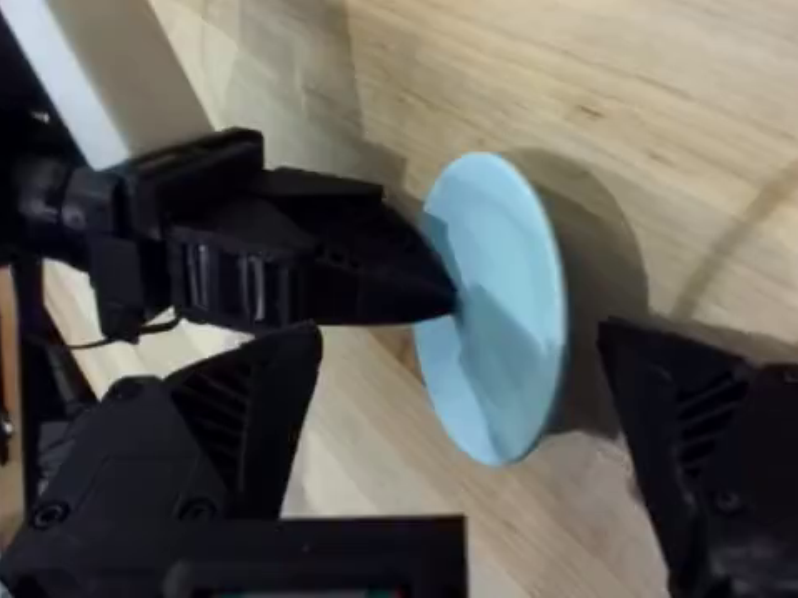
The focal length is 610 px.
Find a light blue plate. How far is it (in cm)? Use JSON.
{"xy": [493, 347], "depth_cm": 22.4}
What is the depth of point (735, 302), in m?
0.18
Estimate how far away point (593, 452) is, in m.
0.23
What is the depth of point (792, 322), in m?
0.17
